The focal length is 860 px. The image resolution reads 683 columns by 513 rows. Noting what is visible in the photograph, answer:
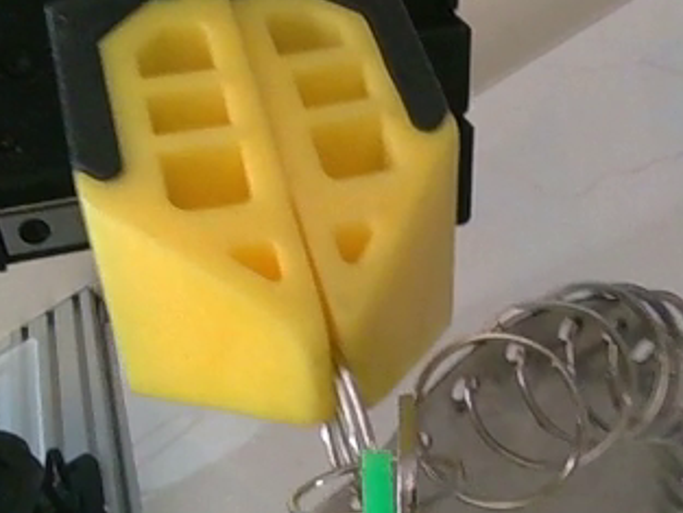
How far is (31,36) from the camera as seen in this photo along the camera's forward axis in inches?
5.83

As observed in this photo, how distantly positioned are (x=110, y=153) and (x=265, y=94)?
2.3cm

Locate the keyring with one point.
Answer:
(601, 376)

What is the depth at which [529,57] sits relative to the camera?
2.804ft

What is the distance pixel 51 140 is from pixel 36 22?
2.2 cm

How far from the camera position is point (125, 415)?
705 mm

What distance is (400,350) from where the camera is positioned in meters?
0.11

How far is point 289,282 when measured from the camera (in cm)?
9.9

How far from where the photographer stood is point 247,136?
11.2 centimetres

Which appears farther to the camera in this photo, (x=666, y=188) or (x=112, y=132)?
(x=666, y=188)

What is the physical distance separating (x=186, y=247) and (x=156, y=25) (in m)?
0.04

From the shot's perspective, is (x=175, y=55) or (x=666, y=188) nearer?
(x=175, y=55)

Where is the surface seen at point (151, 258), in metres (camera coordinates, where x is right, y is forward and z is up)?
(-0.022, 0.103, 0.000)

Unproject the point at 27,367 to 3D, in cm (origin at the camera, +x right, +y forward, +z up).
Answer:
(-28.9, 80.5, -10.3)

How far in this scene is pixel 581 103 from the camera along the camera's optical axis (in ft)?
2.32

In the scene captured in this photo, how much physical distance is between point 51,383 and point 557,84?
51.7cm

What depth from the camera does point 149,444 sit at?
670mm

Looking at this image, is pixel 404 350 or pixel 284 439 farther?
pixel 284 439
